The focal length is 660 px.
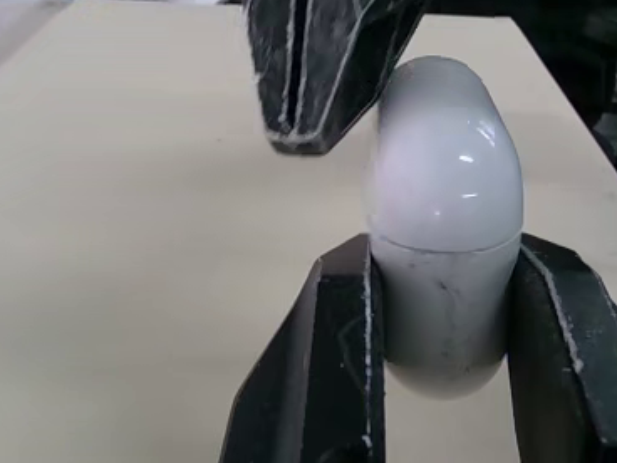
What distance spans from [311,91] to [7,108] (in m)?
0.361

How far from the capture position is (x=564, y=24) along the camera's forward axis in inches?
32.06

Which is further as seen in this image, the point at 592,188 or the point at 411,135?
the point at 592,188

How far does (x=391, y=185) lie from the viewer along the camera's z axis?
7.7 cm

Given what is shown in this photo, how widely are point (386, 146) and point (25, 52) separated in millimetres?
454

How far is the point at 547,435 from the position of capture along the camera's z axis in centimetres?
6.7

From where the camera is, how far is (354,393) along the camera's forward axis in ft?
0.209

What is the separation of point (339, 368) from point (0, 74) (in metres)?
0.439

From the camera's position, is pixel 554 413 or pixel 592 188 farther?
pixel 592 188

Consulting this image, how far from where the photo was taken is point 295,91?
8.9 centimetres

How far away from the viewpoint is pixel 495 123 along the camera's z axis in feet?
0.267

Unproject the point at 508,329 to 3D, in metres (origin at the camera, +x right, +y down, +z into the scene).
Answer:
(0.026, 0.013, 0.085)

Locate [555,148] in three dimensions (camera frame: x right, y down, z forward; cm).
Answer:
(14.4, -4.9, 37.2)

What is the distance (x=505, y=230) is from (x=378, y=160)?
18mm

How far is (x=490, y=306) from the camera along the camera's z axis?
80 mm

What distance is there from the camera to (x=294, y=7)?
8.8cm

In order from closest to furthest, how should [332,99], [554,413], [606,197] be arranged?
[554,413], [332,99], [606,197]

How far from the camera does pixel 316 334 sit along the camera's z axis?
70mm

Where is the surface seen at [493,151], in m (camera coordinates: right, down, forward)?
(0.022, -0.010, 0.077)

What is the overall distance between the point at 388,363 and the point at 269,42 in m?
0.046

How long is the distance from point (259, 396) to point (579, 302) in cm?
3.6

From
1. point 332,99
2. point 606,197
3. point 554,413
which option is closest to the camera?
point 554,413
